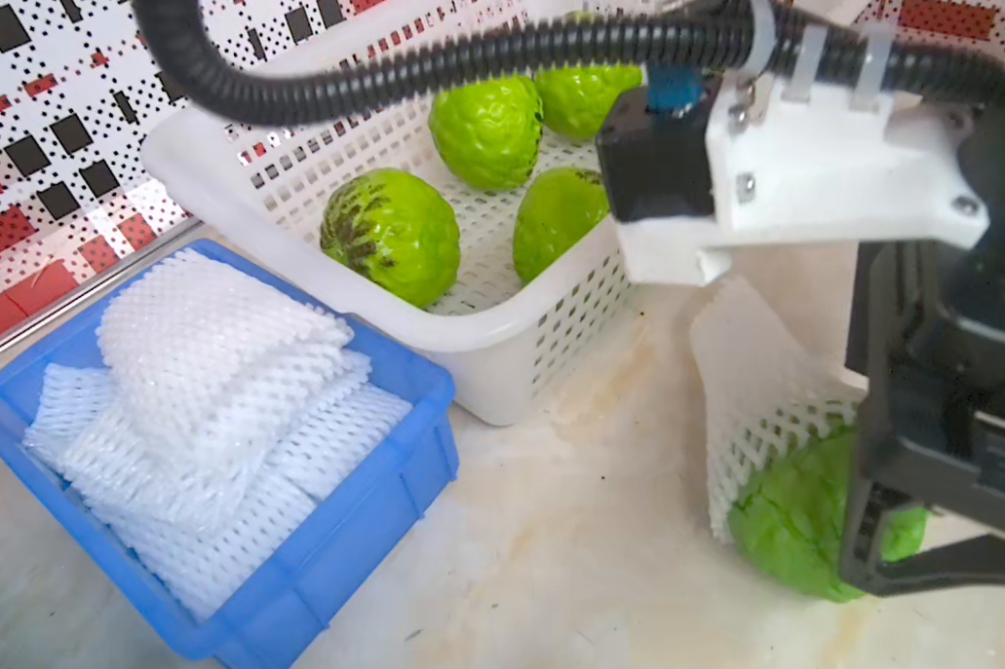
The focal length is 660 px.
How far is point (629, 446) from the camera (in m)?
0.314
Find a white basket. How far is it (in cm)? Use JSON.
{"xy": [253, 180], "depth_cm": 38.9}
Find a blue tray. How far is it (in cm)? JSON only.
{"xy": [312, 574], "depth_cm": 24.6}
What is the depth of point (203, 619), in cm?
23.3
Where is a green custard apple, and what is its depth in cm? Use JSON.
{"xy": [390, 229], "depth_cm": 32.5}
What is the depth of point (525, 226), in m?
0.332
